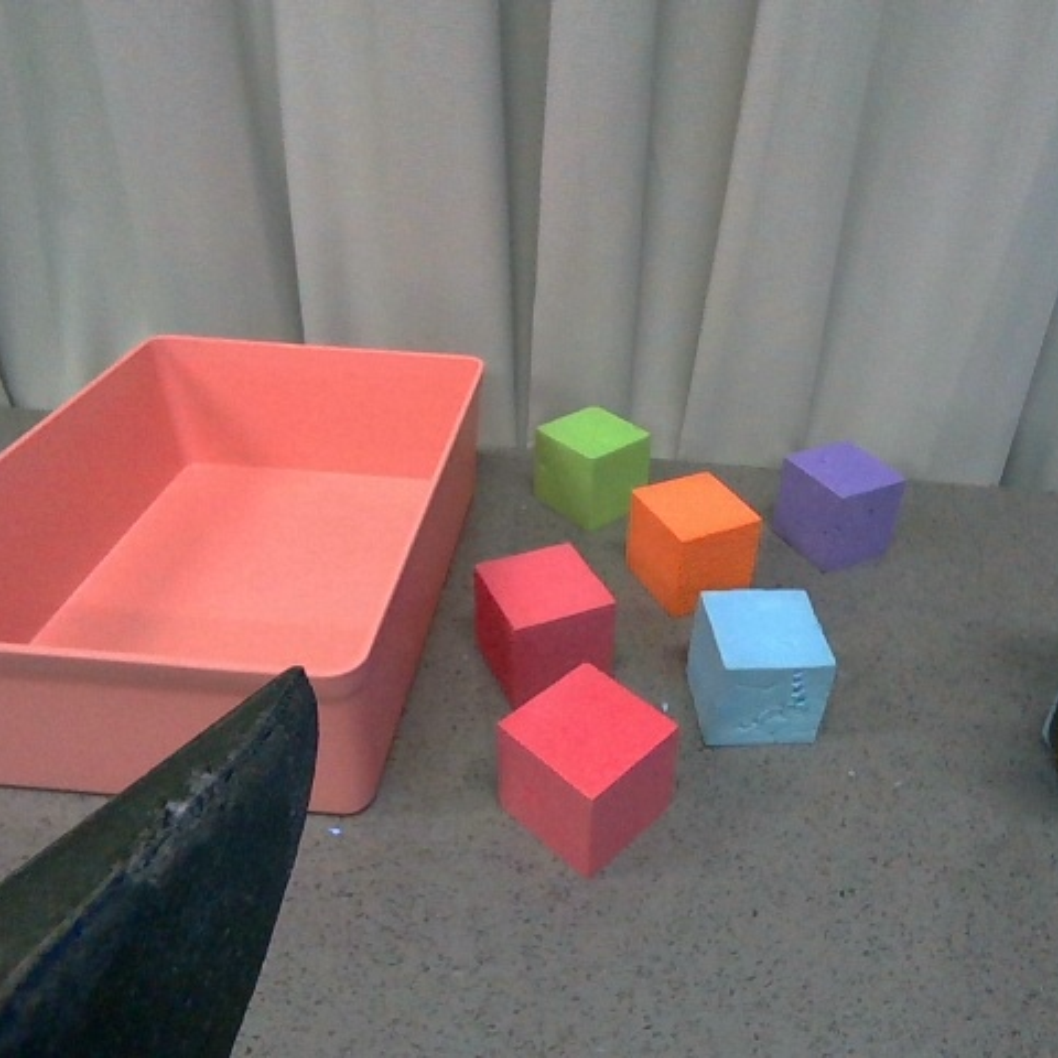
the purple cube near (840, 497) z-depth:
568mm
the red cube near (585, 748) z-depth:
381mm
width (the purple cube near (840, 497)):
80mm
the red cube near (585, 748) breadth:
83mm
